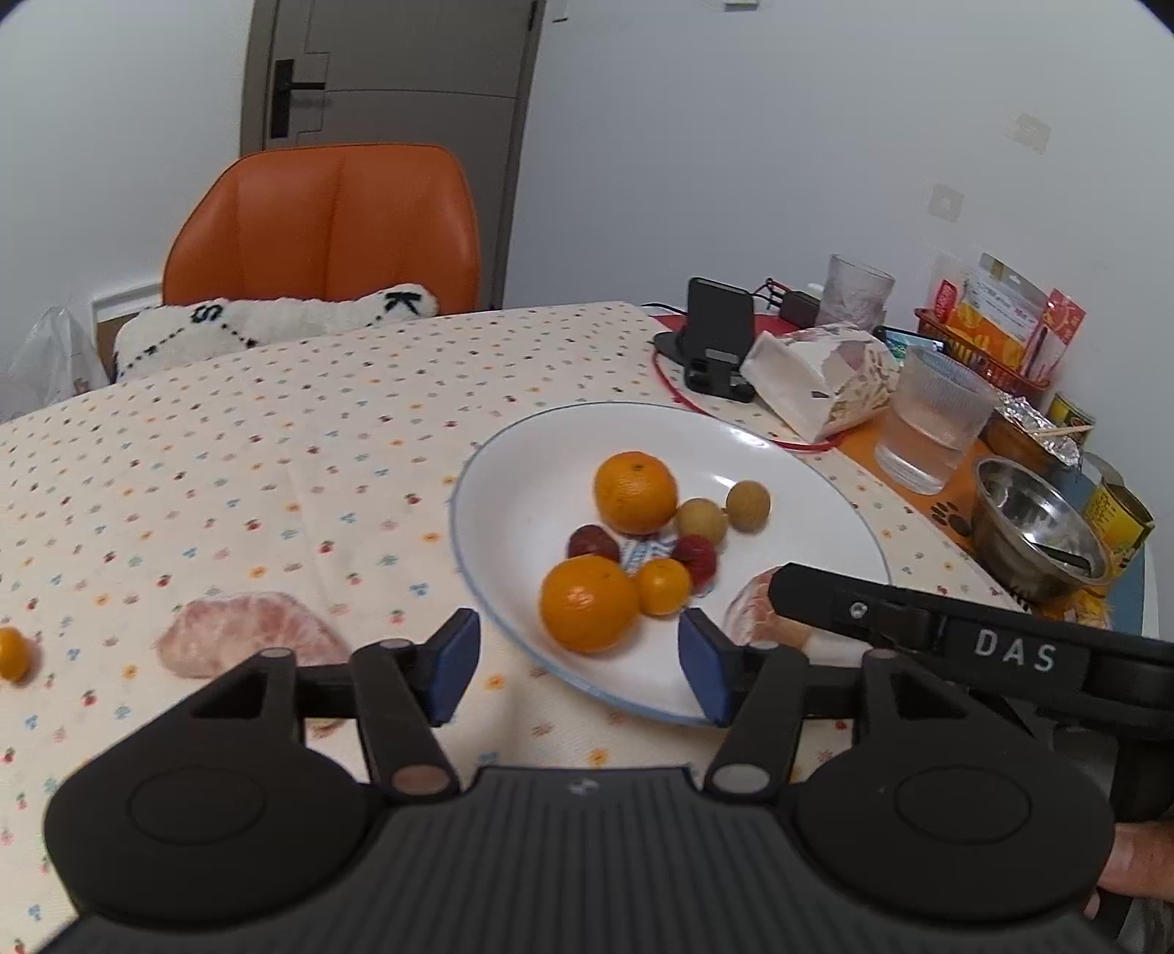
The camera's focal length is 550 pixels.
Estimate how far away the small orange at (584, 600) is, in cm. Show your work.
Real size ~ 3.8 cm
Opposite edges: (554, 566), (620, 640)
Apparent size = sqrt((620 - 554)**2 + (640 - 566)**2) = 99 px
Depth = focal length * real size / apparent size = 550 * 3.8 / 99 = 21.1 cm
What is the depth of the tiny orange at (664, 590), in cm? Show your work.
Real size ~ 2.5 cm
Opposite edges: (659, 559), (669, 614)
Apparent size = sqrt((669 - 659)**2 + (614 - 559)**2) = 56 px
Depth = focal length * real size / apparent size = 550 * 2.5 / 56 = 24.6 cm
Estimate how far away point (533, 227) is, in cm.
160.1
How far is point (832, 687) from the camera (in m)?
0.088
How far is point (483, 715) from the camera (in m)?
0.193
